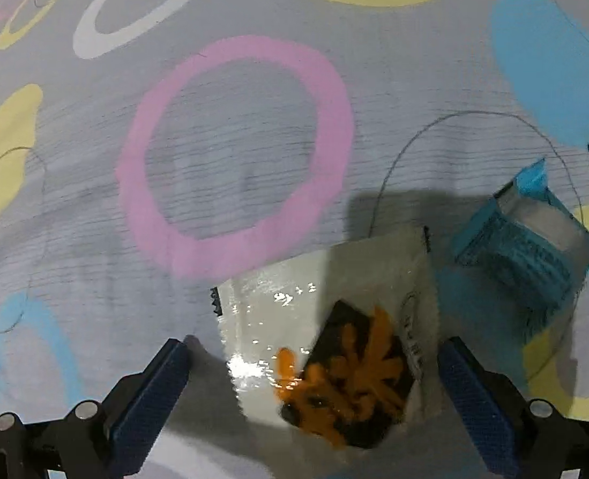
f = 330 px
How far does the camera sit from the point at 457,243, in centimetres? It's about 9.8 centimetres away.
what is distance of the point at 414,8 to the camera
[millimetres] The camera is 125 millimetres from the point at 414,8.
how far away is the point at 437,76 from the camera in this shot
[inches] The camera is 4.7 inches from the point at 437,76.
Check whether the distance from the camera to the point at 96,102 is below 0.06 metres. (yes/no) no
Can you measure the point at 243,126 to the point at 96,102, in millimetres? Looks like 87 millimetres.
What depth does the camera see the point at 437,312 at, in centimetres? Maybe 10.5 centimetres.
